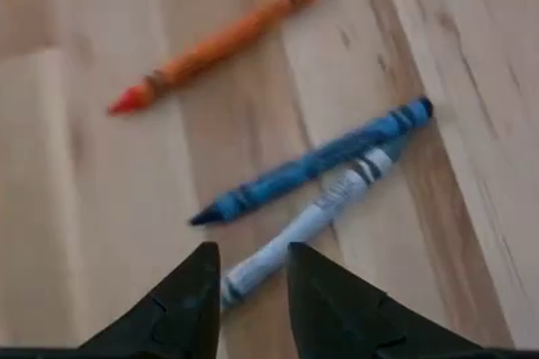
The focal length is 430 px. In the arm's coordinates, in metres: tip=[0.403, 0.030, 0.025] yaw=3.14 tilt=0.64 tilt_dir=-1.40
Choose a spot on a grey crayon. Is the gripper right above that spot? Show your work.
Grey crayon: at (302, 225)
Spot straight below the gripper: (263, 275)
Offset right in the picture ≈ 0.014 m
Offset up in the picture ≈ 0.017 m
Picture right, in the arm's axes = (cos(yaw), sin(yaw)) = (cos(3.14), sin(3.14)) = (-1.000, 0.002)
Picture up, in the arm's axes = (-sin(yaw), cos(yaw)) = (-0.002, -1.000)
Move = offset right × picture right + offset up × picture up = 0.014 × (-1.000, 0.002) + 0.017 × (-0.002, -1.000) = (-0.014, -0.017) m
Target = tip + move = (0.403, 0.030) + (-0.014, -0.017) = (0.389, 0.013) m
Distance to move = √((-0.014)² + (-0.017)²) = 0.022 m
Lined up (within 0.02 m)? 0.022 ≥ 0.02, so no
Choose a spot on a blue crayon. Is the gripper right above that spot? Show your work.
Blue crayon: at (314, 158)
Spot straight below the gripper: (263, 275)
Offset right in the picture ≈ 0.019 m
Offset up in the picture ≈ 0.040 m
Picture right, in the arm's axes = (cos(yaw), sin(yaw)) = (cos(3.14), sin(3.14)) = (-1.000, 0.002)
Picture up, in the arm's axes = (-sin(yaw), cos(yaw)) = (-0.002, -1.000)
Move = offset right × picture right + offset up × picture up = 0.019 × (-1.000, 0.002) + 0.040 × (-0.002, -1.000) = (-0.019, -0.040) m
Target = tip + move = (0.403, 0.030) + (-0.019, -0.040) = (0.384, -0.010) m
Distance to move = √((-0.019)² + (-0.040)²) = 0.044 m
Lined up (within 0.02 m)? 0.044 ≥ 0.02, so no
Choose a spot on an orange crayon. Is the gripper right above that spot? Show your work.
Orange crayon: at (214, 45)
Spot straight below the gripper: (263, 275)
Offset right in the picture ≈ -0.015 m
Offset up in the picture ≈ 0.085 m
Picture right, in the arm's axes = (cos(yaw), sin(yaw)) = (cos(3.14), sin(3.14)) = (-1.000, 0.002)
Picture up, in the arm's axes = (-sin(yaw), cos(yaw)) = (-0.002, -1.000)
Move = offset right × picture right + offset up × picture up = -0.015 × (-1.000, 0.002) + 0.085 × (-0.002, -1.000) = (0.015, -0.085) m
Target = tip + move = (0.403, 0.030) + (0.015, -0.085) = (0.418, -0.055) m
Distance to move = √(0.015² + (-0.085)²) = 0.086 m
Lined up (within 0.02 m)? 0.086 ≥ 0.02, so no
